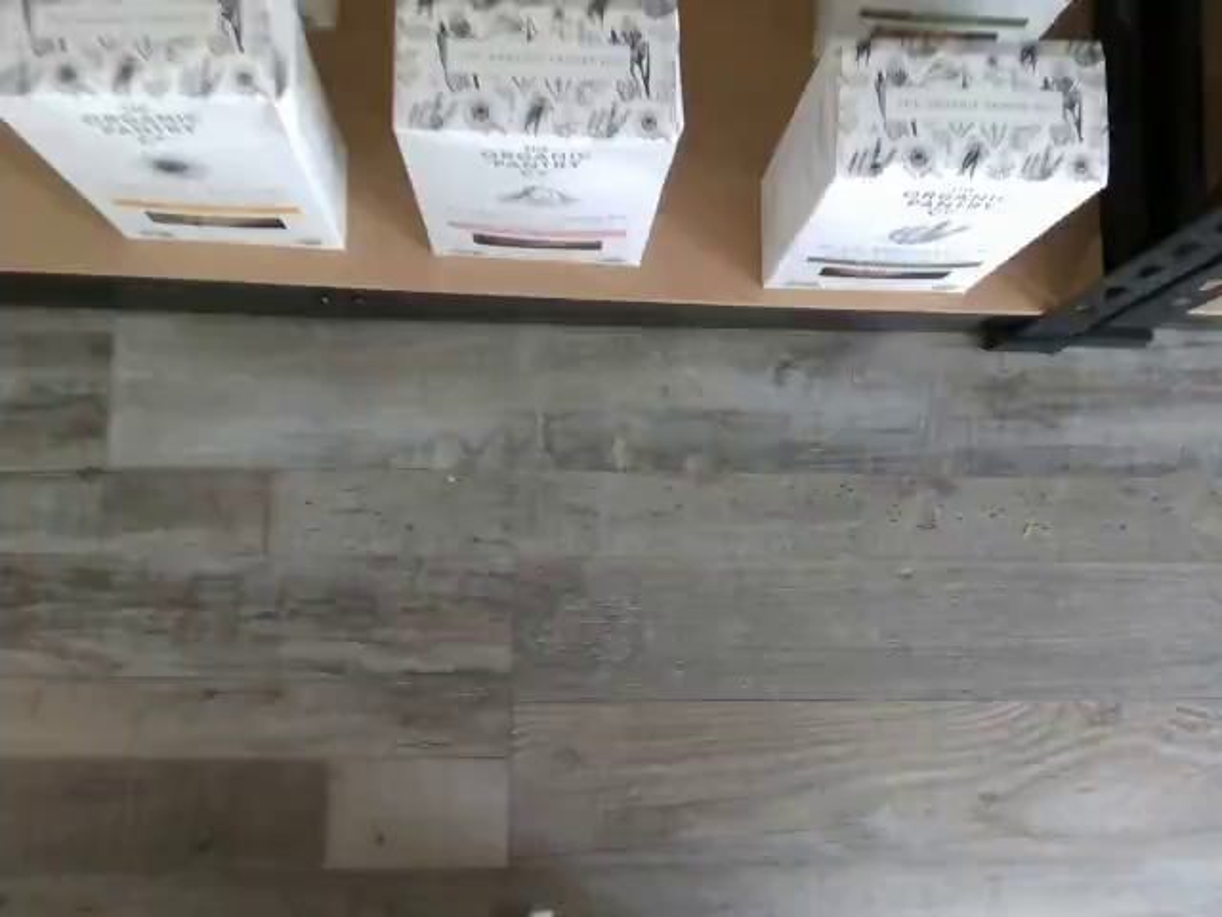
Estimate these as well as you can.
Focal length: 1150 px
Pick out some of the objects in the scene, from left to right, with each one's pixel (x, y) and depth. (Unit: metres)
white patterned box: [201, 121], 0.499 m
white patterned box: [543, 128], 0.489 m
white patterned box: [919, 165], 0.496 m

